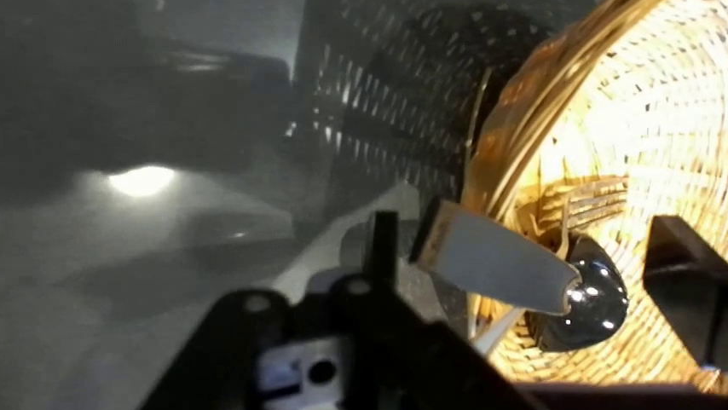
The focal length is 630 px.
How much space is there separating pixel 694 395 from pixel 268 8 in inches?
5.88

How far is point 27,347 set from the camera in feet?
0.590

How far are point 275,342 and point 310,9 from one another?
119mm

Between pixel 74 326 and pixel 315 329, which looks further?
pixel 74 326

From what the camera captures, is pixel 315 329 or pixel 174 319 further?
pixel 174 319

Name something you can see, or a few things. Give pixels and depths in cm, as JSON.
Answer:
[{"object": "silver fork", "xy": [592, 203], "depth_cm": 29.1}]

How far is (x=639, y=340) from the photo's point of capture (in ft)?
1.040

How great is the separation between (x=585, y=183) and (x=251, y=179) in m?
0.165

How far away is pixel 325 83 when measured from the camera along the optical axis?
0.204m

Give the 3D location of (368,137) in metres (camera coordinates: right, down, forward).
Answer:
(0.002, -0.024, 0.222)

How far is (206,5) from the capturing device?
0.575ft

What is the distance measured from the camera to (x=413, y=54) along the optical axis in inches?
8.67

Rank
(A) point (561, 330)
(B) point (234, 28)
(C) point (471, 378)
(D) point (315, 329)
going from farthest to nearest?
(A) point (561, 330) > (B) point (234, 28) > (D) point (315, 329) > (C) point (471, 378)

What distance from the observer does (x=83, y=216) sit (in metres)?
0.176

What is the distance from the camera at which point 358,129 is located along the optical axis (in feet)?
0.716

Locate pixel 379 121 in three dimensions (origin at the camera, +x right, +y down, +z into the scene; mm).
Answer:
(6, -30, 222)

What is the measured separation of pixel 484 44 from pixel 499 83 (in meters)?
0.018

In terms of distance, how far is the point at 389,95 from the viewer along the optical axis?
22.1 cm
